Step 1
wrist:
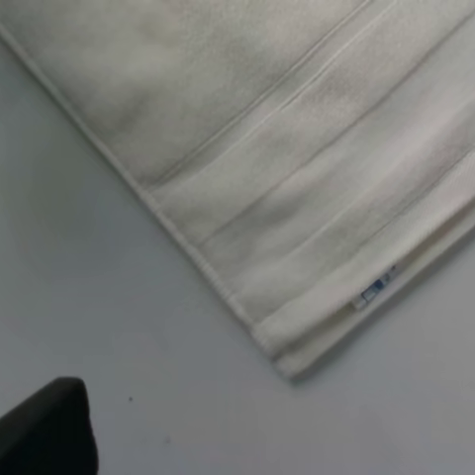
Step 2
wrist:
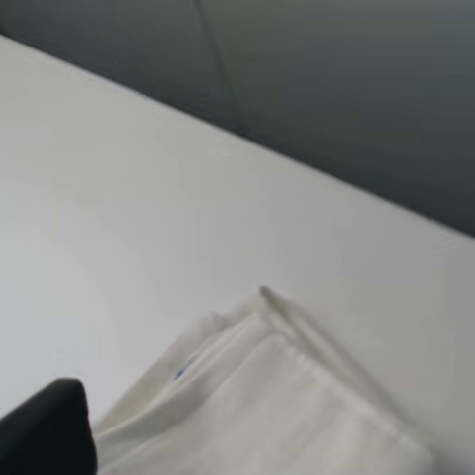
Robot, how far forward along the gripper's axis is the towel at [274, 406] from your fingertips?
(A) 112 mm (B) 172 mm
B
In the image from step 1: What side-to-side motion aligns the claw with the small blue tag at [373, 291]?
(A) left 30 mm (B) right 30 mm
B
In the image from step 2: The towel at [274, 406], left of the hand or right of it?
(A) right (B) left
B
